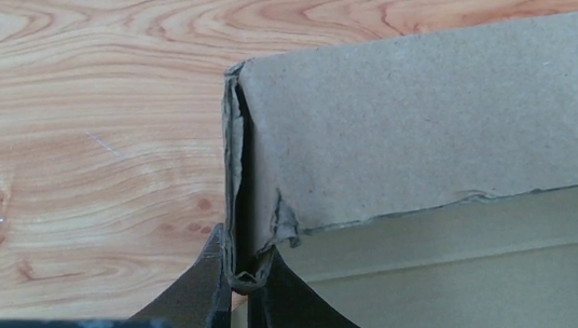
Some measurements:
1. Could you work out the distance between point (69, 315) and point (443, 4) in inches? A rough figure will do.
Around 9 inches.
2. Along the viewing direction, how far away is point (253, 8) in inches? A rough figure will do.
Around 9 inches.
3. distance from point (450, 107) to point (568, 2) in inches? A rough figure will do.
Around 9 inches.
4. I'd like the distance from the camera to point (443, 4). Measure in inches. A rough figure will do.
Around 10 inches.
5. which one is more distant point (568, 2) or point (292, 300)
Point (568, 2).
6. What's the 3D distance point (320, 82) to point (253, 8) in inches? A rough figure will do.
Around 7 inches.
7. Order point (320, 82) and point (69, 315) by distance to the camera: which is closest?
Point (320, 82).
